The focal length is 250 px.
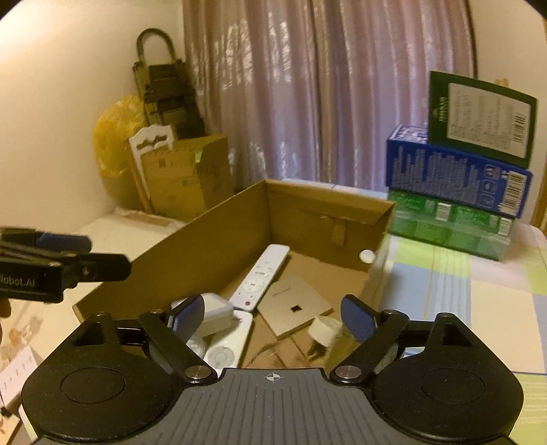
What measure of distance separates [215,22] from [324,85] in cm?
94.7

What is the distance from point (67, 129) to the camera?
1020mm

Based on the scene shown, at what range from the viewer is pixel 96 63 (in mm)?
1025

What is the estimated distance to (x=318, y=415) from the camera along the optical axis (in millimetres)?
44

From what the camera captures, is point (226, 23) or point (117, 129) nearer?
point (117, 129)

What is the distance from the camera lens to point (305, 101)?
136.4 cm

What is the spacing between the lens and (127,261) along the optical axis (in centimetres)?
14.9

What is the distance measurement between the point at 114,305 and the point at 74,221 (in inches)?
56.65

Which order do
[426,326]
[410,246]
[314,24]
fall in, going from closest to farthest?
[426,326]
[410,246]
[314,24]

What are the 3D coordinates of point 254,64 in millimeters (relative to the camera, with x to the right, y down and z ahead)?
(-107, -1083, 1357)

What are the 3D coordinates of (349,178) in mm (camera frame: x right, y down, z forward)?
(471, -350, 1480)

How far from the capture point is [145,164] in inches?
46.72

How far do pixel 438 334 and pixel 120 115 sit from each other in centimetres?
159.0

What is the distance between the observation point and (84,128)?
1122 mm

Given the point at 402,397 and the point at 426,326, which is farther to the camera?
the point at 426,326

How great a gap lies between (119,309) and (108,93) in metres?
1.616

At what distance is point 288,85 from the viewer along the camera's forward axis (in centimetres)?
135.0

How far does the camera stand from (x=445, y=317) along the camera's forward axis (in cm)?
7.5

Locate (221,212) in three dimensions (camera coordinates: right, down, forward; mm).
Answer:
(-69, -33, 345)

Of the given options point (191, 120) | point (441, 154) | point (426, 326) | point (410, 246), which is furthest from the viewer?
point (191, 120)

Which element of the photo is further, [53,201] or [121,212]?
[121,212]

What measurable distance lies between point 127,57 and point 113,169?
2.673 feet

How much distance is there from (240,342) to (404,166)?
37.4cm
